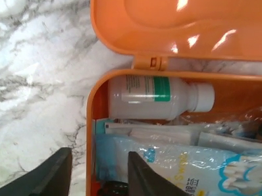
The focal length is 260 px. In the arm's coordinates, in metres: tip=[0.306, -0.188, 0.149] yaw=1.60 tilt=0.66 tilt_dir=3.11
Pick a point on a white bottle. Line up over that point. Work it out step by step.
White bottle: at (159, 96)
Where the gripper would land: (96, 118)
Error right in the picture ≈ 0.058 m
Error up in the picture ≈ 0.025 m
Picture right, in the arm's axes = (cos(yaw), sin(yaw)) = (cos(1.60), sin(1.60)) = (-0.029, 1.000)
Picture up, in the arm's axes = (-sin(yaw), cos(yaw)) = (-1.000, -0.029)
Move = error right × picture right + error up × picture up = 0.058 × (-0.029, 1.000) + 0.025 × (-1.000, -0.029) = (-0.027, 0.057) m
New position = tip + move = (0.306, -0.188) + (-0.027, 0.057) = (0.279, -0.131) m
Length of the move = √((-0.027)² + 0.057²) = 0.063 m
Lined up before moving (within 0.02 m)? 0.063 ≥ 0.02, so no
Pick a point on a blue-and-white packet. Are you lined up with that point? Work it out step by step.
Blue-and-white packet: at (225, 172)
Where the gripper would land: (96, 118)
Error right in the picture ≈ 0.117 m
Error up in the picture ≈ -0.042 m
Picture right, in the arm's axes = (cos(yaw), sin(yaw)) = (cos(1.60), sin(1.60)) = (-0.029, 1.000)
Picture up, in the arm's axes = (-sin(yaw), cos(yaw)) = (-1.000, -0.029)
Move = error right × picture right + error up × picture up = 0.117 × (-0.029, 1.000) + (-0.042) × (-1.000, -0.029) = (0.039, 0.118) m
New position = tip + move = (0.306, -0.188) + (0.039, 0.118) = (0.345, -0.070) m
Length of the move = √(0.039² + 0.118²) = 0.124 m
Lined up (within 0.02 m)? 0.124 ≥ 0.02, so no
